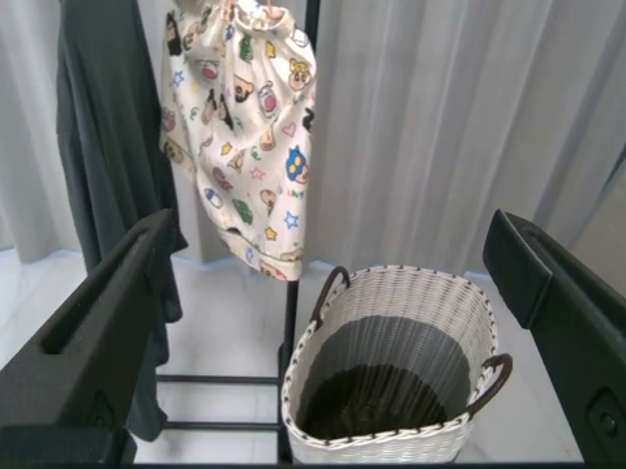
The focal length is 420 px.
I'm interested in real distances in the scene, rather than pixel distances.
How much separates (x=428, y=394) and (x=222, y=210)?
69.7 centimetres

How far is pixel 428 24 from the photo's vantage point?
45.84 inches

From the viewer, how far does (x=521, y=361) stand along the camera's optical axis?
4.565ft

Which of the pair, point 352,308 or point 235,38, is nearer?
point 235,38

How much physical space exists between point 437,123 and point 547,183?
1.606 ft

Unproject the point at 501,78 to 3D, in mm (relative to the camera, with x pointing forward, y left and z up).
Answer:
(1263, -562, 466)

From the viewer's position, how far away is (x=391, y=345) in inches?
42.13

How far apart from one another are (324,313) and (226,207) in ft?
0.89

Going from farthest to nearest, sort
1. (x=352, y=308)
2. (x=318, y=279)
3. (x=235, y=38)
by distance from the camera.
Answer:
1. (x=318, y=279)
2. (x=352, y=308)
3. (x=235, y=38)

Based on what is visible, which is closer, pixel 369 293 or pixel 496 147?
pixel 369 293

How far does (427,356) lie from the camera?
105.5 centimetres

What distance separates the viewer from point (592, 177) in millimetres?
1471

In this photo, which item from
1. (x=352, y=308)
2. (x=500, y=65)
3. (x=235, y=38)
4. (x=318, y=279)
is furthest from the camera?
(x=318, y=279)

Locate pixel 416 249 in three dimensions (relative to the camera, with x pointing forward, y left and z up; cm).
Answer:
(161.4, -39.3, -5.7)

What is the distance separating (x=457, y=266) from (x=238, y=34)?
135.5 cm

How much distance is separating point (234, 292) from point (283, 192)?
3.046 feet

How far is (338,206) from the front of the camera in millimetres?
1528

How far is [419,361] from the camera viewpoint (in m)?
1.07

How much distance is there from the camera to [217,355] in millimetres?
1263

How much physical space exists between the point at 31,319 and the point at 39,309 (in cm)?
4.8

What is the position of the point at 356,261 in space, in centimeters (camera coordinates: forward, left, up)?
(165.8, -17.0, -10.5)

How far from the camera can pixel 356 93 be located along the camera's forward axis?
128.4 cm

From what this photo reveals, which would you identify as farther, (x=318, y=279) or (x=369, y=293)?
(x=318, y=279)
